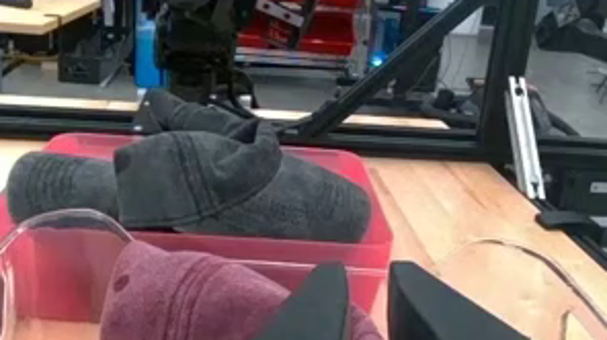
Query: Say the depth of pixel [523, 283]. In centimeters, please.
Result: approx. 53.1 cm
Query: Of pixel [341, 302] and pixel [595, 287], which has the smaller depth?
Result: pixel [341, 302]
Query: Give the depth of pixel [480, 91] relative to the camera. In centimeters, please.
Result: approx. 86.3 cm
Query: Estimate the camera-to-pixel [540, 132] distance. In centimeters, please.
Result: approx. 82.1 cm
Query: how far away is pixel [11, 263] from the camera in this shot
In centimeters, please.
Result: approx. 40.7 cm
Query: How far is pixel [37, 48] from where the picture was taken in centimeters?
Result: approx. 234.9 cm
